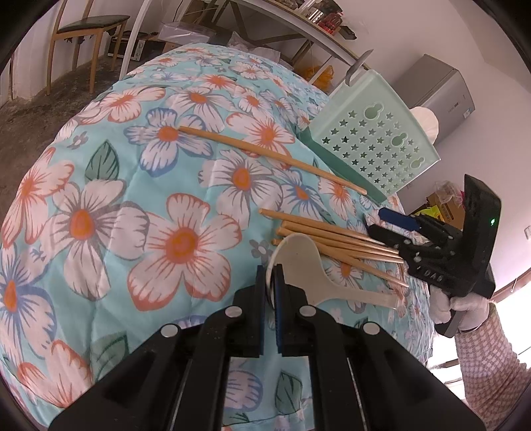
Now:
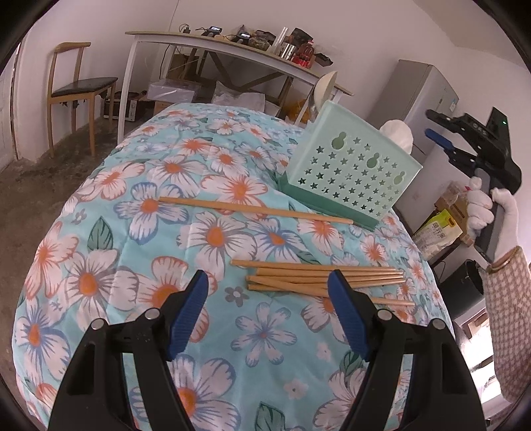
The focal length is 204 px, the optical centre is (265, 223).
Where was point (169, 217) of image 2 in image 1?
[192, 149]
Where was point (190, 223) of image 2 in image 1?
[214, 159]
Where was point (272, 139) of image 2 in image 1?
[293, 94]
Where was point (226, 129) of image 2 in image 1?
[249, 73]
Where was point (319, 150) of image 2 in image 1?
[351, 114]
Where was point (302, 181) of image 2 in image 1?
[326, 140]
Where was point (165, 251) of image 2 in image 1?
[183, 188]
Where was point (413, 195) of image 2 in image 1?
hidden
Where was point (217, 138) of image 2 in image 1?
[241, 80]
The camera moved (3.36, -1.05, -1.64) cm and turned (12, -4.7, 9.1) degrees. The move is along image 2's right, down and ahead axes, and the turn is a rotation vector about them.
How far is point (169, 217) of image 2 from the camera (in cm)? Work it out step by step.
Same point in image 1: (192, 149)
Lens distortion: too large to triangulate
Depth by eye: about 15.7 cm
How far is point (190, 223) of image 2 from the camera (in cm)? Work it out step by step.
Same point in image 1: (214, 159)
Lens distortion: small
Without the rotation = (214, 159) rotated by (-12, 4.7, -9.1) degrees = (227, 211)
Shift in x = 227 - 190 = 37 px
Pixels from centre = 227 - 265 = -38 px
Depth = (focal length * move right - pixels from centre * move ahead) / shift = (204 * 3.36 - (-38) * (-1.64)) / 37 = (685.44 - 62.32) / 37 = 623.12 / 37 = 16.8 cm
